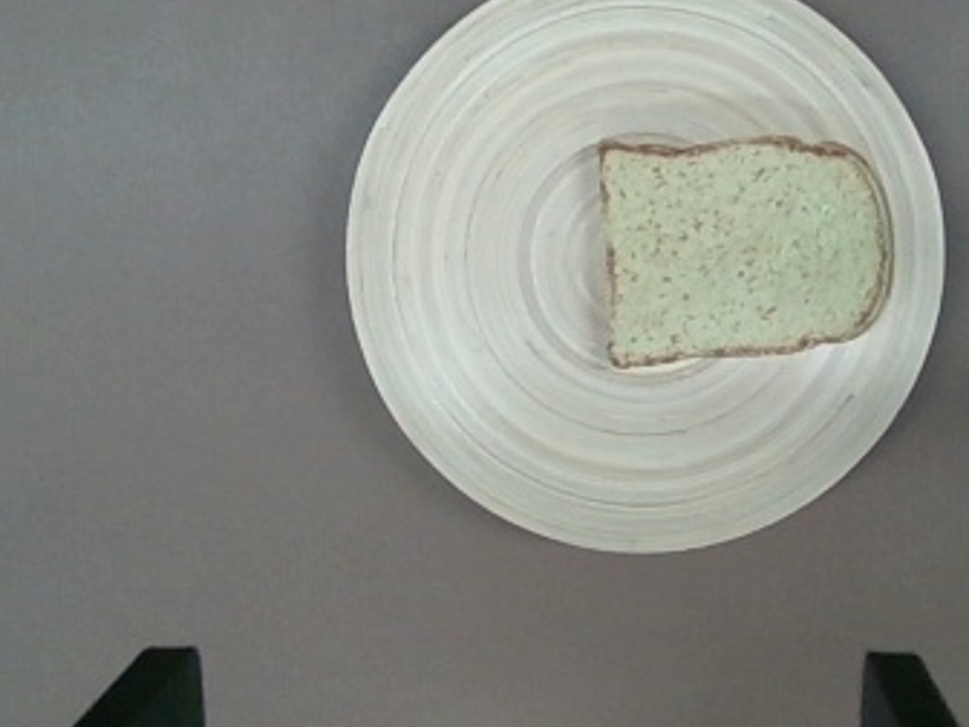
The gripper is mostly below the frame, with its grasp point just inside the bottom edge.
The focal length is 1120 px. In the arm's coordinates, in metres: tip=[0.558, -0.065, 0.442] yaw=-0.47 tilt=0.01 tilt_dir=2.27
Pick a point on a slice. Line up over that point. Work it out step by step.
Slice: at (745, 240)
Where the gripper would land: (591, 342)
Offset right in the image ≈ 0.080 m
Offset up in the image ≈ 0.053 m
Image right, in the arm's axes = (cos(yaw), sin(yaw)) = (cos(-0.47), sin(-0.47)) = (0.892, -0.453)
Image up, in the arm's axes = (-sin(yaw), cos(yaw)) = (0.453, 0.892)
Move = offset right · image right + offset up · image up = 0.080 · (0.892, -0.453) + 0.053 · (0.453, 0.892) = (0.095, 0.011) m
Goal = tip + move = (0.558, -0.065) + (0.095, 0.011) = (0.653, -0.054) m
Distance to move = √(0.095² + 0.011²) = 0.096 m
Lined up already (within 0.02 m)? 0.096 ≥ 0.02, so no
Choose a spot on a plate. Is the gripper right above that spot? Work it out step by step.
Plate: at (474, 252)
Where the gripper would land: (591, 342)
Offset right in the image ≈ -0.060 m
Offset up in the image ≈ 0.050 m
Image right, in the arm's axes = (cos(yaw), sin(yaw)) = (cos(-0.47), sin(-0.47)) = (0.892, -0.453)
Image up, in the arm's axes = (-sin(yaw), cos(yaw)) = (0.453, 0.892)
Move = offset right · image right + offset up · image up = -0.060 · (0.892, -0.453) + 0.050 · (0.453, 0.892) = (-0.031, 0.072) m
Goal = tip + move = (0.558, -0.065) + (-0.031, 0.072) = (0.527, 0.007) m
Distance to move = √((-0.031)² + 0.072²) = 0.078 m
Lined up (within 0.02 m)? 0.078 ≥ 0.02, so no
